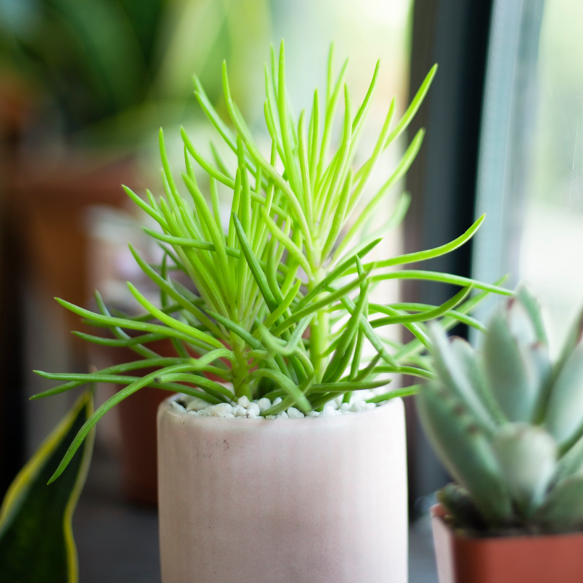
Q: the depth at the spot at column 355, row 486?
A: 28.2 centimetres
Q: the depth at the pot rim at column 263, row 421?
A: 28.2 centimetres
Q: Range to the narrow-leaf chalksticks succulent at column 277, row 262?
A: 31.6 centimetres
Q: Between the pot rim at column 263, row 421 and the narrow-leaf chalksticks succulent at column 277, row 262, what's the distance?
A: 6.2 centimetres
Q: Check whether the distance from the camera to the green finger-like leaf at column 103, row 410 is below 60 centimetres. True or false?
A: true
